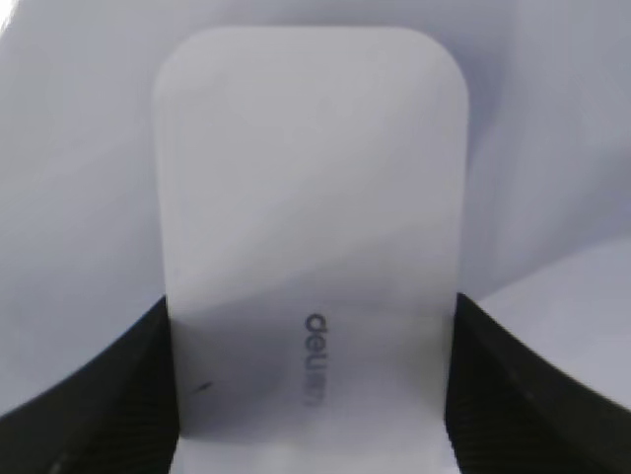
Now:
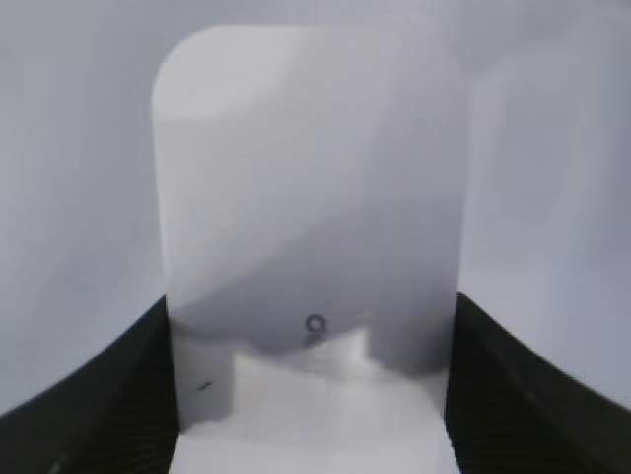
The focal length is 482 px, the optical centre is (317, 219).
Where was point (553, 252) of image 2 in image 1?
out of view
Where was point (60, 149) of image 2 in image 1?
[262, 13]
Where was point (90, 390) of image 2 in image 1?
on the gripper
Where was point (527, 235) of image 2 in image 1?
out of view
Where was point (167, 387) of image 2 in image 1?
on the gripper
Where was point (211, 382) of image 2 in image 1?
moved
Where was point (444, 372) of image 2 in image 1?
moved
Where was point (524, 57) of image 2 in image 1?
out of view
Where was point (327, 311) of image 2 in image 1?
moved
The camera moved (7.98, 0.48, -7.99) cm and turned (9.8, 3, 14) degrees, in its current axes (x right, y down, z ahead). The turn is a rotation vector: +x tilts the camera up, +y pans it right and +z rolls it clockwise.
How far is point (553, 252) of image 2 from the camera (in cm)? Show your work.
Same point in image 1: out of view, so can't triangulate
Estimated depth ~ 23.4 cm
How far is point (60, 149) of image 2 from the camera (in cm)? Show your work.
Same point in image 1: (262, 13)
Lens distortion: small
Corrected for the turn = (262, 13) rotated by (-9.8, -3, -14) degrees = (203, 124)
Shift in x = 203 - 60 = 143 px
Pixels from centre = 203 - 317 = -114 px
Depth = (focal length * move right - pixels from centre * move ahead) / shift = (482 * 7.98 - (-114) * (-7.99)) / 143 = (3846.36 - 910.86) / 143 = 2935.5 / 143 = 20.5 cm
